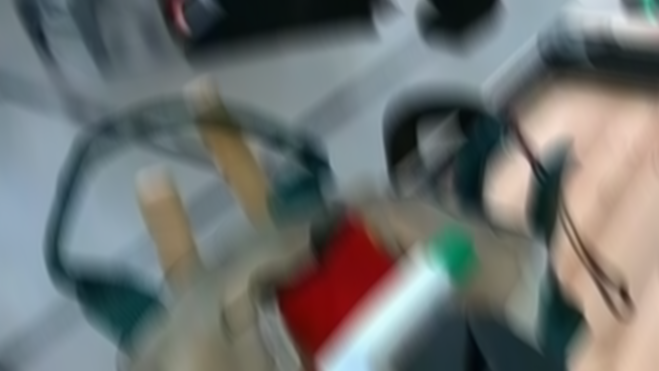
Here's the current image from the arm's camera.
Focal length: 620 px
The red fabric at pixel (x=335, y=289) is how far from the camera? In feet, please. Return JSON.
{"value_ft": 0.9}

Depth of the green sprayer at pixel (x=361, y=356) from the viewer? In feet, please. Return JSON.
{"value_ft": 0.6}

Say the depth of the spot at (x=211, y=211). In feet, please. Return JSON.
{"value_ft": 6.9}

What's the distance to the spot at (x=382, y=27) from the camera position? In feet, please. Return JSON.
{"value_ft": 10.1}

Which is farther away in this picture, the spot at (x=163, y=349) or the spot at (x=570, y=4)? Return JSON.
{"value": "spot at (x=570, y=4)"}

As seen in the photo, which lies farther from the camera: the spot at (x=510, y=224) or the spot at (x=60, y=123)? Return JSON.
{"value": "spot at (x=60, y=123)"}

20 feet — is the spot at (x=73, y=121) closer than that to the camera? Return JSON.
{"value": true}

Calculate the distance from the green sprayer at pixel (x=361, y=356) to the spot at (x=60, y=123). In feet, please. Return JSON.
{"value_ft": 9.6}

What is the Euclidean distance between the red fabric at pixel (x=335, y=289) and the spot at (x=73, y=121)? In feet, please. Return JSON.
{"value_ft": 9.2}

